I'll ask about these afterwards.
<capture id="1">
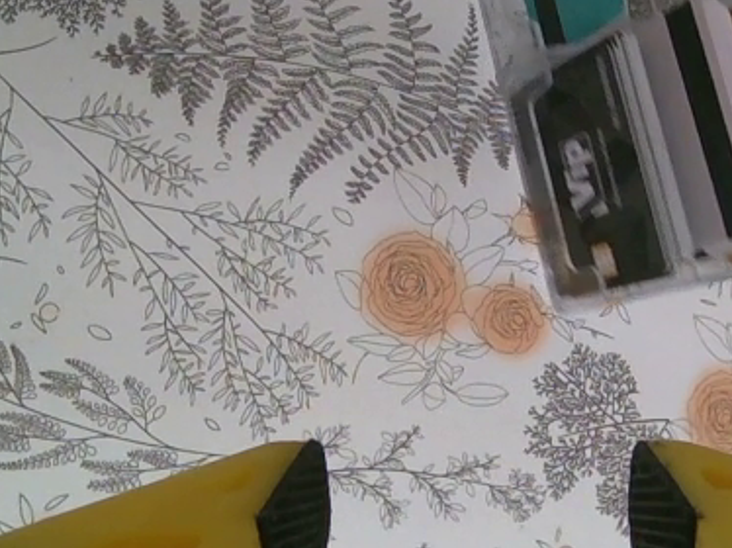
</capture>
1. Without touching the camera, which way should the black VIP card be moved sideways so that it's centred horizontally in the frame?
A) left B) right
A) left
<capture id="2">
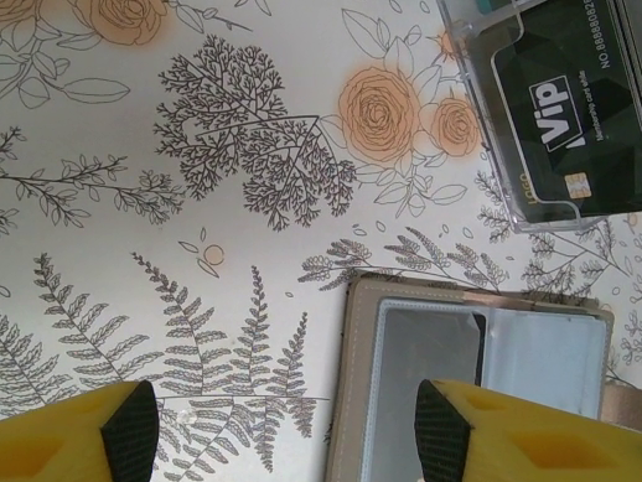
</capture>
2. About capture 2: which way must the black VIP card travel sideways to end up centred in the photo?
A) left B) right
A) left
